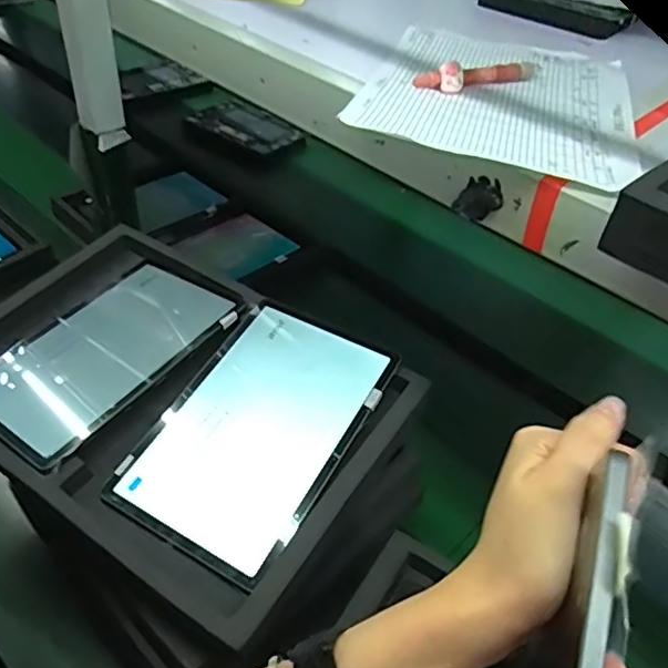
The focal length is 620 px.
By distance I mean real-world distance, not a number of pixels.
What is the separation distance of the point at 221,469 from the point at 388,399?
166 millimetres

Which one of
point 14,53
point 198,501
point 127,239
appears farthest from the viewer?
point 14,53

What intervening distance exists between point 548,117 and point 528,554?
1.230 ft

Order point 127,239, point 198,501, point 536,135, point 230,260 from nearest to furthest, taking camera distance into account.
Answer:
point 536,135
point 198,501
point 127,239
point 230,260

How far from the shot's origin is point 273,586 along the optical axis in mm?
459

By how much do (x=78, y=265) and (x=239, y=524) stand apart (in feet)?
1.248

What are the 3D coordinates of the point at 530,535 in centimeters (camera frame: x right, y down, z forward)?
(7.9, 8.2, 25.2)

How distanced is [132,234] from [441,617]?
626mm

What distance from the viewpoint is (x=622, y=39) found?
701 millimetres

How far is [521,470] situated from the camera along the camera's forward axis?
0.885ft

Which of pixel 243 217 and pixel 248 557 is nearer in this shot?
pixel 248 557

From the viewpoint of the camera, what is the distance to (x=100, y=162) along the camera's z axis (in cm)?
77.9

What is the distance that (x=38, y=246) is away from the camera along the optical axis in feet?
3.393

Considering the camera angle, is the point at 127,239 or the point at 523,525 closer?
the point at 523,525

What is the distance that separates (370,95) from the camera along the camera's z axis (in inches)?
18.83

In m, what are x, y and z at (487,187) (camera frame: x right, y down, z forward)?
(0.108, -0.103, 0.436)

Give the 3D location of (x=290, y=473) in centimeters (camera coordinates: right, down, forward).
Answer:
(-3.8, 12.2, 54.5)

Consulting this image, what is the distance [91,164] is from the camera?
0.774 meters

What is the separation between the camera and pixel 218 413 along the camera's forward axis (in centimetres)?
58.0

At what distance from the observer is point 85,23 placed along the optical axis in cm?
69.1

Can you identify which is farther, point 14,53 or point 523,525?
point 14,53

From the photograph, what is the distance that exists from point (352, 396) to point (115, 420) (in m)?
0.217
